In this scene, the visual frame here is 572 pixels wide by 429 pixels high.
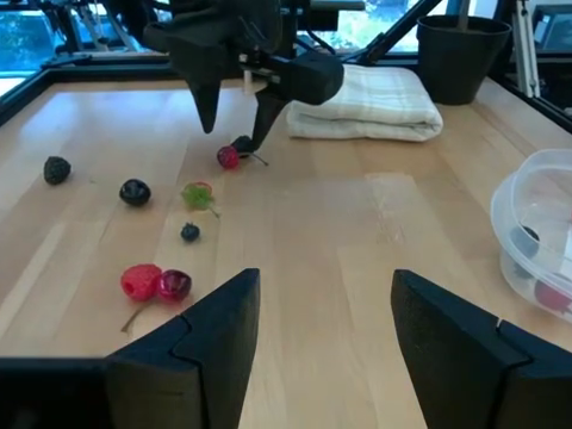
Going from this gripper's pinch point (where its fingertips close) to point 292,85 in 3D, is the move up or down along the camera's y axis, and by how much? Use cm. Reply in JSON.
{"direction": "up", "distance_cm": 12.9}

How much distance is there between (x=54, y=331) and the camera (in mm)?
239

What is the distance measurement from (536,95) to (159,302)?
587 mm

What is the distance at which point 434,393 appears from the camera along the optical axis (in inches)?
3.14

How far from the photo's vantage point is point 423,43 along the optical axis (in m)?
0.516

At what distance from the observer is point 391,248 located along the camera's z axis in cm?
30.1

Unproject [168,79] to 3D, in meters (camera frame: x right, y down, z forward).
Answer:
(-0.186, -0.214, 0.615)

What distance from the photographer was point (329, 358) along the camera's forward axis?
0.225m

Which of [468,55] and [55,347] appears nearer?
[55,347]

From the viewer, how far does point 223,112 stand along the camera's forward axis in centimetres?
51.0

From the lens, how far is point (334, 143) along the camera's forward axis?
0.442m

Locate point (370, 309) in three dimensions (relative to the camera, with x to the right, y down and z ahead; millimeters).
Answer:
(56, 63, 253)

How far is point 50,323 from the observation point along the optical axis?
24.4cm

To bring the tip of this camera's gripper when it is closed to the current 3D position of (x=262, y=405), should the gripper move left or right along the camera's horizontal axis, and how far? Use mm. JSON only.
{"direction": "left", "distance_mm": 24}

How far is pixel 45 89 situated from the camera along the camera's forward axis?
0.575 metres

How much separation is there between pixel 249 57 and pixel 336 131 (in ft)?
0.483

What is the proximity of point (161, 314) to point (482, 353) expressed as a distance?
0.224m

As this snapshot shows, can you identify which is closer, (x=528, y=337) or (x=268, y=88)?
(x=528, y=337)

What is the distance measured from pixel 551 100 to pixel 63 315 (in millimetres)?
763

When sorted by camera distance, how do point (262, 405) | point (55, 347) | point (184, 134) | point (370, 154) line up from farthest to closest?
point (184, 134) > point (370, 154) > point (55, 347) > point (262, 405)

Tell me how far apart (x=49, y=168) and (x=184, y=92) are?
256 millimetres

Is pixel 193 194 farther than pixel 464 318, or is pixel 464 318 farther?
pixel 193 194

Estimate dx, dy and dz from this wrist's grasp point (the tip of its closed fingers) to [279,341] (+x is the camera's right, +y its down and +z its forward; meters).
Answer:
(-0.016, 0.057, 0.125)

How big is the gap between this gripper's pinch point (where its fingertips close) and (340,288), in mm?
164

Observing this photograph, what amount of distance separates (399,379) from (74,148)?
1.334 feet

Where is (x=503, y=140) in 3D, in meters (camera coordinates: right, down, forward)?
(0.258, -0.089, 0.452)

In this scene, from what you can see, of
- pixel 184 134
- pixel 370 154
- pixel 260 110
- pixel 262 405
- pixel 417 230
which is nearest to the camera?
pixel 262 405
